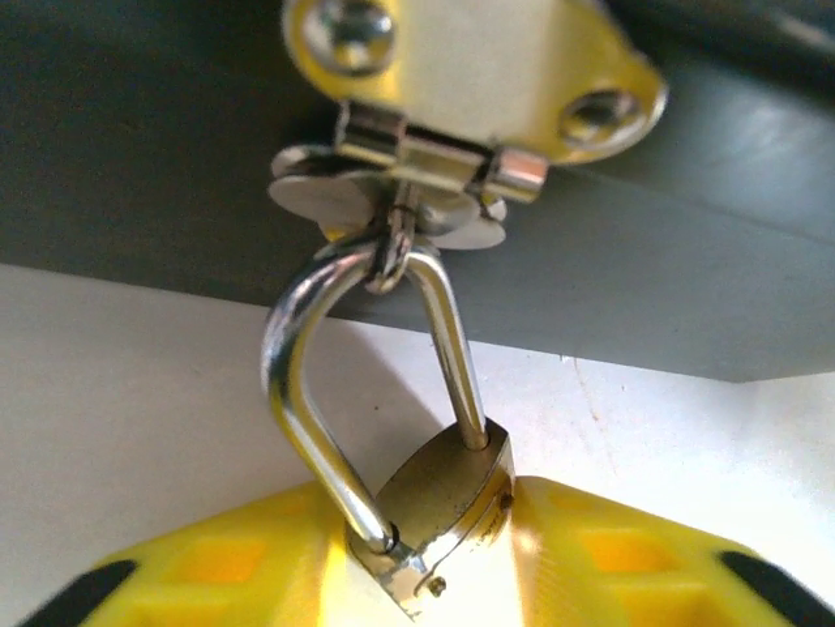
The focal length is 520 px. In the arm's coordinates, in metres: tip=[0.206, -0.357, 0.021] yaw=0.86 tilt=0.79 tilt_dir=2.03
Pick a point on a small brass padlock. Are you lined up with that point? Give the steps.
Small brass padlock: at (441, 494)
Where the gripper would land if lowered straight down: (426, 503)
Offset right in the picture: about -0.002 m
Offset up in the picture: about 0.002 m
Picture right, in the arm's axes = (cos(yaw), sin(yaw)) = (cos(0.86), sin(0.86)) = (0.652, 0.758)
Picture up, in the arm's axes = (-sin(yaw), cos(yaw)) = (-0.758, 0.652)
Move = offset right * picture right + offset up * picture up = -0.002 * (0.652, 0.758) + 0.002 * (-0.758, 0.652) = (-0.003, 0.000) m
Target = tip + move = (0.206, -0.357) + (-0.003, 0.000) = (0.203, -0.357) m
Distance to move = sqrt((-0.003)^2 + 0.000^2) = 0.003 m
Lined up (within 0.02 m)? 0.003 < 0.02, so yes
